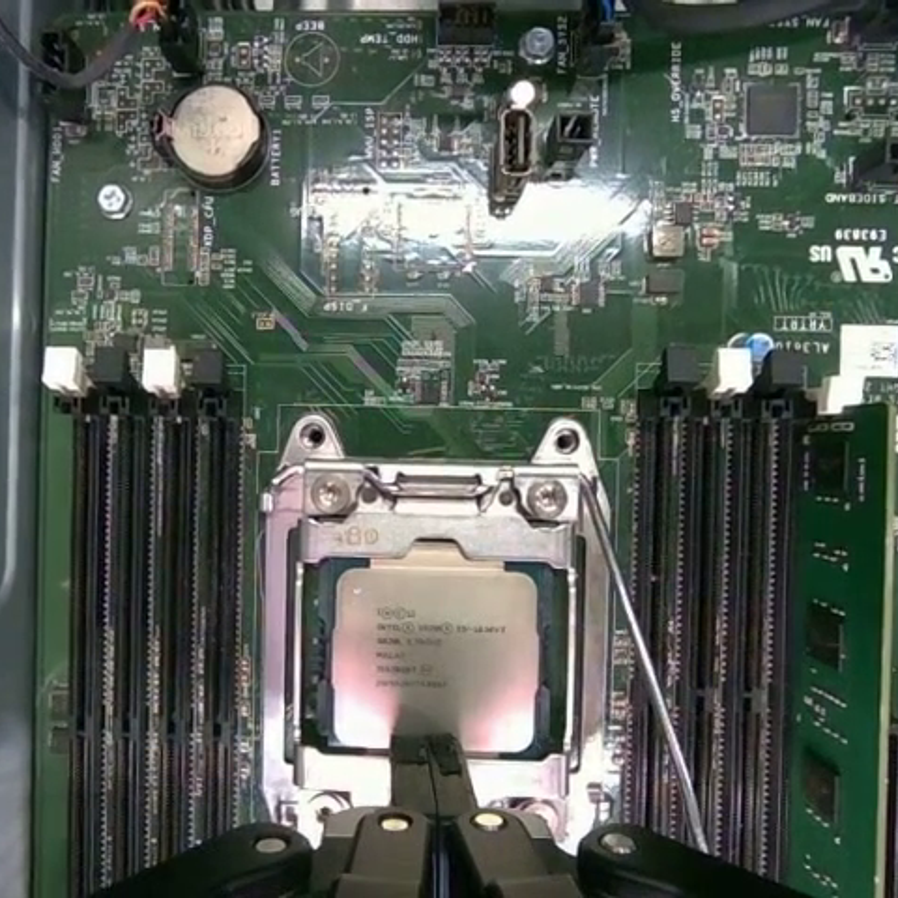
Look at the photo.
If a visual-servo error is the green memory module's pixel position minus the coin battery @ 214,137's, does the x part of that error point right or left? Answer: right
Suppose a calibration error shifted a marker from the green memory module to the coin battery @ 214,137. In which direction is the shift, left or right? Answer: left
